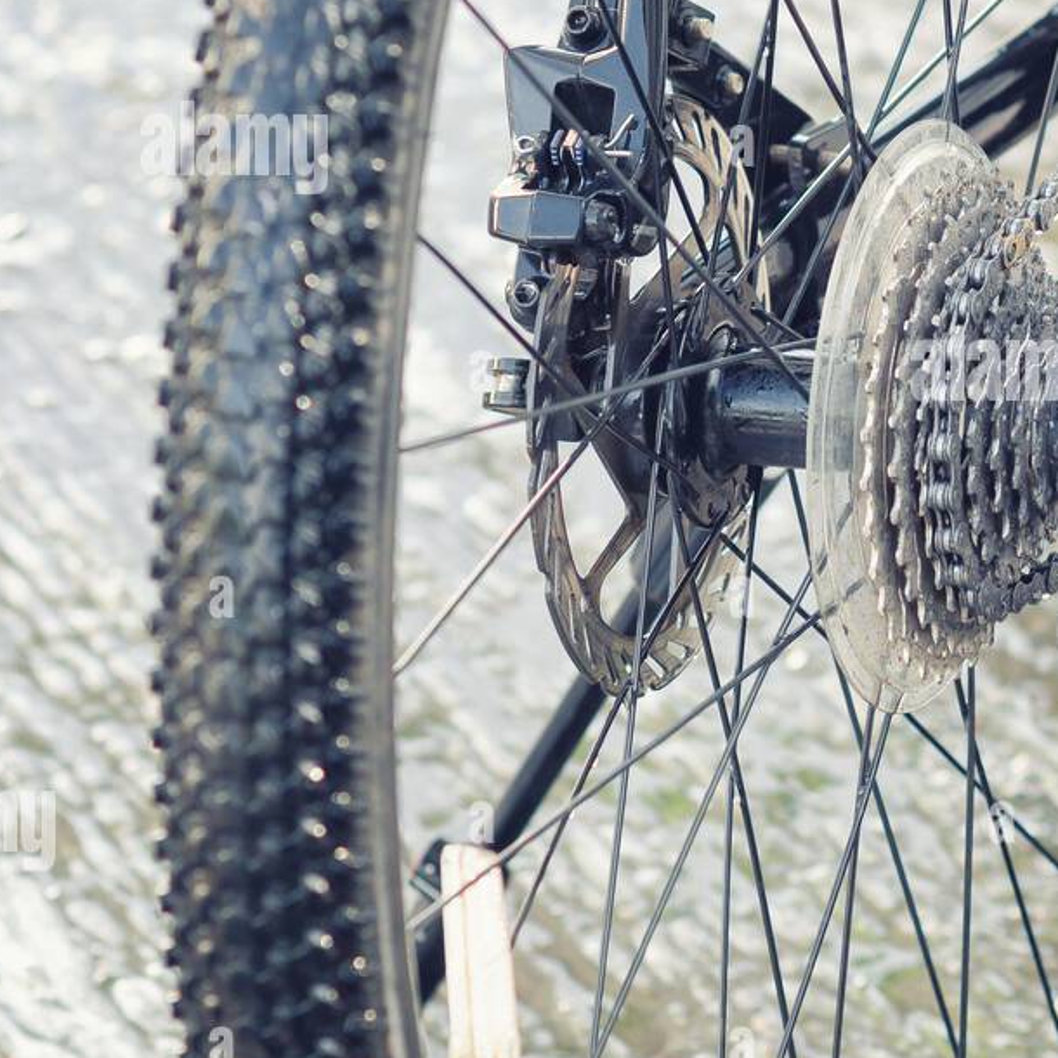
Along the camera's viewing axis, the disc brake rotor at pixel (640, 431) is 38.2 inches out.
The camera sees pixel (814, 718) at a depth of 57.3 inches.
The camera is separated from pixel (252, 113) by 32.7 inches.
